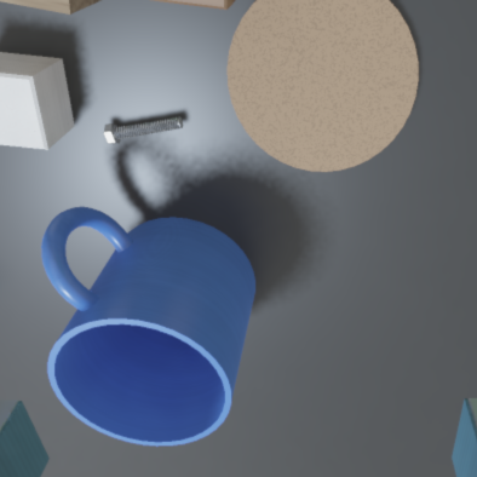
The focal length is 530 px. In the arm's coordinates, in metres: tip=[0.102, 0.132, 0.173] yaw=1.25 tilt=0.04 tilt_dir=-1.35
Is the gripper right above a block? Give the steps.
Block: at (17, 99)
Where the gripper would land: (299, 128)
Gap right in the image ≈ -0.122 m
Gap up in the image ≈ 0.024 m
Image right, in the arm's axes = (cos(yaw), sin(yaw)) = (cos(1.25), sin(1.25)) = (0.315, 0.949)
Image up, in the arm's axes = (-sin(yaw), cos(yaw)) = (-0.949, 0.315)
Move = gap right × image right + gap up × image up = -0.122 × (0.315, 0.949) + 0.024 × (-0.949, 0.315) = (-0.061, -0.108) m
Goal = tip + move = (0.102, 0.132) + (-0.061, -0.108) = (0.041, 0.024) m
Distance to move = √((-0.061)² + (-0.108)²) = 0.124 m
Lined up (within 0.02 m)? 0.124 ≥ 0.02, so no
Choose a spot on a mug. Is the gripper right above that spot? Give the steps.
Mug: at (162, 293)
Where the gripper would land: (299, 128)
Gap right in the image ≈ -0.062 m
Gap up in the image ≈ -0.055 m
Image right, in the arm's axes = (cos(yaw), sin(yaw)) = (cos(1.25), sin(1.25)) = (0.315, 0.949)
Image up, in the arm's axes = (-sin(yaw), cos(yaw)) = (-0.949, 0.315)
Move = gap right × image right + gap up × image up = -0.062 × (0.315, 0.949) + (-0.055) × (-0.949, 0.315) = (0.033, -0.076) m
Goal = tip + move = (0.102, 0.132) + (0.033, -0.076) = (0.135, 0.056) m
Distance to move = √(0.033² + (-0.076)²) = 0.083 m
Lined up (within 0.02 m)? 0.083 ≥ 0.02, so no
